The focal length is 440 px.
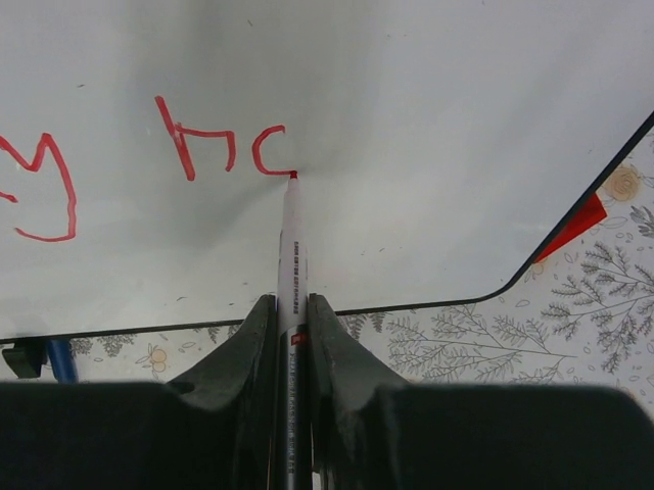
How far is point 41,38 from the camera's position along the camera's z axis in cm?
13.0

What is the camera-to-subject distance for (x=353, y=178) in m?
0.210

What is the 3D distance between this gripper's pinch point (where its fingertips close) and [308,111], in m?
0.079

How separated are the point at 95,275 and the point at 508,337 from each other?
0.297 m

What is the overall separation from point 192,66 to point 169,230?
0.090m

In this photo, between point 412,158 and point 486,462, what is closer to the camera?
point 486,462

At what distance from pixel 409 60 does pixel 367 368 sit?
12.4cm

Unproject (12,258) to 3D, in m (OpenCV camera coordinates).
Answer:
(-0.156, 0.007, 0.207)

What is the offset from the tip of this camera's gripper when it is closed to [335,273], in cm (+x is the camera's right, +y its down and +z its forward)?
(1.7, -0.3, 12.0)

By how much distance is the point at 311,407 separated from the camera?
9.5 cm

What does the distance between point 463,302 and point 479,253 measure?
0.217 feet

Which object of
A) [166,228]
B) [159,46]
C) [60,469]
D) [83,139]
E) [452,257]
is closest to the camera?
[60,469]

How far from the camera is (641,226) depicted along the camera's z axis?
366mm

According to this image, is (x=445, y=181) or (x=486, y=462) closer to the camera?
(x=486, y=462)

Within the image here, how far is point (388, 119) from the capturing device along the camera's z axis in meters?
0.187

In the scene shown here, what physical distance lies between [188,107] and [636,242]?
1.192 ft

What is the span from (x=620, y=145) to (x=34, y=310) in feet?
1.049

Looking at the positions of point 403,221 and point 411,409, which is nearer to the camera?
point 411,409

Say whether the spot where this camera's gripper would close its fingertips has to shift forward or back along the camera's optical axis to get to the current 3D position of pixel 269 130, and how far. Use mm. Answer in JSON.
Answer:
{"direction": "forward", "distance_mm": 30}

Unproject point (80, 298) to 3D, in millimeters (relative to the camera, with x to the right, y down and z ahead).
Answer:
(-143, 31, 244)

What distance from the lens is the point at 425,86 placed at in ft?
0.576

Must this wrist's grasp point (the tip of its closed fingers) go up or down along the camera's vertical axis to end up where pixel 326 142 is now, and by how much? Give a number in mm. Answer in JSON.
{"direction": "up", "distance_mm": 64}

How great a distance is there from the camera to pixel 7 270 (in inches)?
8.35

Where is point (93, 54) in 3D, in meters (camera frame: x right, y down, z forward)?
(-0.076, -0.062, 0.138)

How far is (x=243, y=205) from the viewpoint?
21.2 centimetres

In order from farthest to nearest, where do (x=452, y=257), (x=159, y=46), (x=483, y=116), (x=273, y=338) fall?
(x=452, y=257), (x=483, y=116), (x=159, y=46), (x=273, y=338)

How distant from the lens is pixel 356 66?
6.50 inches
